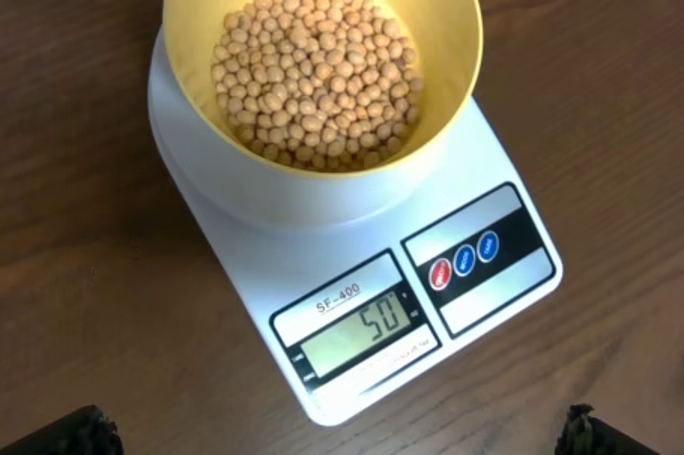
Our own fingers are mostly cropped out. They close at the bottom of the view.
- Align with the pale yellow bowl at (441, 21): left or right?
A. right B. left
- A
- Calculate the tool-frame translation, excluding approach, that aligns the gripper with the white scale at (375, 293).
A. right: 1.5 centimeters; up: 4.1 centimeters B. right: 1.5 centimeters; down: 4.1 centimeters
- B
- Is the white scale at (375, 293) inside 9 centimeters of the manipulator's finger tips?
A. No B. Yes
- A
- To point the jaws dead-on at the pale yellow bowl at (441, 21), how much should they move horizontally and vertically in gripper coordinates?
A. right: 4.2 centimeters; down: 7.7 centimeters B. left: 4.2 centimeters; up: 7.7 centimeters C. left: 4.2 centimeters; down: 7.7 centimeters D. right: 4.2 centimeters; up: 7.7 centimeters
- D
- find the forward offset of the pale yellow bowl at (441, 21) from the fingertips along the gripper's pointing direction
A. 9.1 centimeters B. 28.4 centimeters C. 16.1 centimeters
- C
